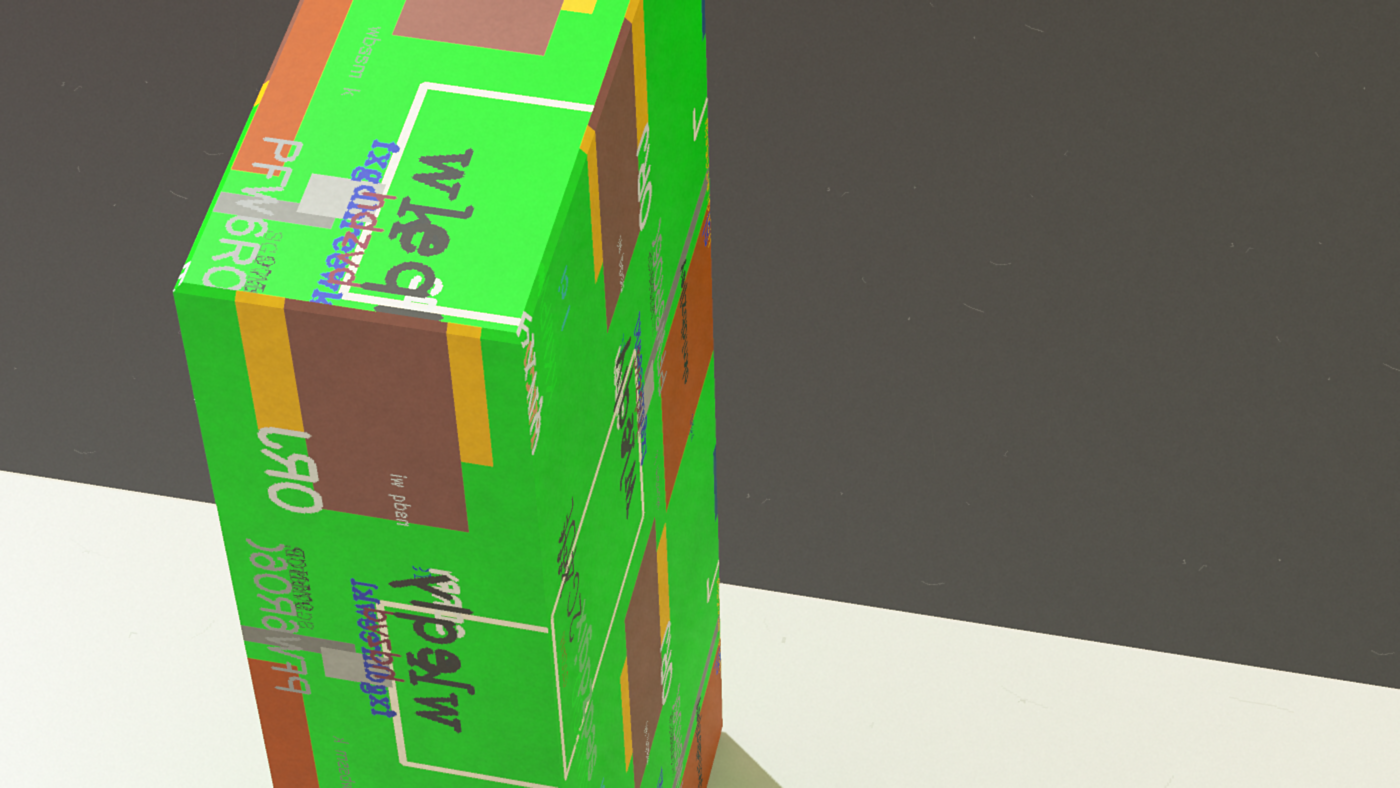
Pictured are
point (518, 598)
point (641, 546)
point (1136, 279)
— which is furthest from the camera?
point (1136, 279)

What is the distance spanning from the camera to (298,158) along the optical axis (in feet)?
1.164

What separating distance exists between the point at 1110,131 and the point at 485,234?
1.262 m

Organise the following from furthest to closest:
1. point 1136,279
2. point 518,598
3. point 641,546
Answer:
point 1136,279, point 641,546, point 518,598

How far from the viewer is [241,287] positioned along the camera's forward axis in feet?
1.125

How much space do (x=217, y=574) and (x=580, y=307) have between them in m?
0.200

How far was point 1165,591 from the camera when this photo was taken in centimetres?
140.8

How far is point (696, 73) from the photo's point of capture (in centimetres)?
41.4

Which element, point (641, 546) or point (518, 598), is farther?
point (641, 546)

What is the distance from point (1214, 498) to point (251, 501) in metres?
1.106

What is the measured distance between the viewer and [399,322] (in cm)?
34.0

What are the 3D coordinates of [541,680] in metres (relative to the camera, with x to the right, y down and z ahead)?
(-0.018, 0.032, 0.381)

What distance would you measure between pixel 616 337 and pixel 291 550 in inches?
1.78

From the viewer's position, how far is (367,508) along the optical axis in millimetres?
364

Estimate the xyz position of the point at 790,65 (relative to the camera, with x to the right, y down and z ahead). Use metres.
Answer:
(0.043, -0.157, 1.620)

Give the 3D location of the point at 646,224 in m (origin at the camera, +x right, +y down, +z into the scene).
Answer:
(-0.006, -0.020, 0.396)

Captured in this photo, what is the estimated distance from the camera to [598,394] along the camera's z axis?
1.254 feet

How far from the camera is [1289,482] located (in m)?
1.445

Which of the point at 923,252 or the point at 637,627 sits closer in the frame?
the point at 637,627

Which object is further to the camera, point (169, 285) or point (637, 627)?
point (169, 285)

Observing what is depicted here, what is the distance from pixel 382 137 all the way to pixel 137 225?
1224mm

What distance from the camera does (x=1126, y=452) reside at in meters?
1.458

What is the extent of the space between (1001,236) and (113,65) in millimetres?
437
